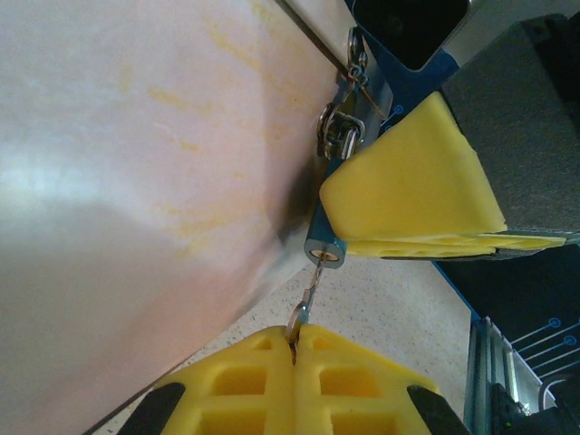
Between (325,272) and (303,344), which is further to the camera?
(325,272)

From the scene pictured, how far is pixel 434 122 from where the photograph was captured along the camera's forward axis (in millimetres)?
83

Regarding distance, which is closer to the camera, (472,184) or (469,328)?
(472,184)

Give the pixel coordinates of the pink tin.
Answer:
[135, 181]

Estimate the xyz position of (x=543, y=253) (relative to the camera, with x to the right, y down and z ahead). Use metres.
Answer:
(0.445, 0.064, 0.614)

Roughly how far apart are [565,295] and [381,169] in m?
0.71

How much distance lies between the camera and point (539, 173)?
8.4 cm

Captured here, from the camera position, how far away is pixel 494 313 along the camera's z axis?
662 mm

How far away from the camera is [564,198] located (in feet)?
0.27

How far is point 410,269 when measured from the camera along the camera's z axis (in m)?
0.55

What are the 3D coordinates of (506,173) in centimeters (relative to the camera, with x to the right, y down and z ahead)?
(5.1, -1.0, 8.2)

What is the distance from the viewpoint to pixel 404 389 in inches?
2.46

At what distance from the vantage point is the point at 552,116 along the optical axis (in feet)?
0.29

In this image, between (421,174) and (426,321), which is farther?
(426,321)

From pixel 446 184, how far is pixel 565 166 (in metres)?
0.03

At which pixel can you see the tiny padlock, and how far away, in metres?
(319, 237), 0.099 metres

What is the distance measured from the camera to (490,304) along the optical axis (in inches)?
26.12

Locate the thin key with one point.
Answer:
[308, 297]

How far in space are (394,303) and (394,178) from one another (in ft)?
1.25

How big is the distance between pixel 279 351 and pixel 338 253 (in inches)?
1.35
